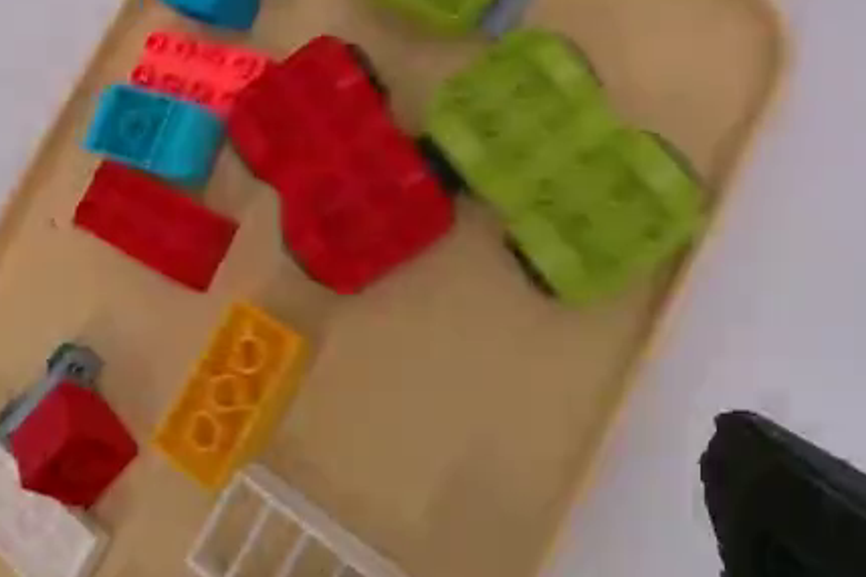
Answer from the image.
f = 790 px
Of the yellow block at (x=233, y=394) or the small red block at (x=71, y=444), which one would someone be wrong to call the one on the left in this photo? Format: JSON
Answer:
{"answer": "the yellow block"}
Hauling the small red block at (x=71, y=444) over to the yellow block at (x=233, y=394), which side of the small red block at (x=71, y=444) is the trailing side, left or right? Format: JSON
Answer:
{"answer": "left"}
